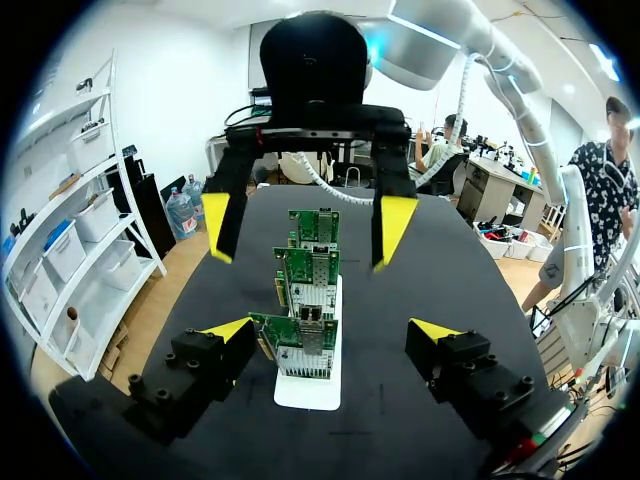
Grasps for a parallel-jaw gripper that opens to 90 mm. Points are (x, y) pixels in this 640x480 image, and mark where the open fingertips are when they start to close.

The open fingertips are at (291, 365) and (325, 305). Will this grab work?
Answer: Yes

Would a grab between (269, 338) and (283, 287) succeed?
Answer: No

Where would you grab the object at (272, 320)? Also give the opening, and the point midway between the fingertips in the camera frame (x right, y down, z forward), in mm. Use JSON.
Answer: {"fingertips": [[244, 336], [344, 323]], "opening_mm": 81, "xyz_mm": [-28, 68, 152]}

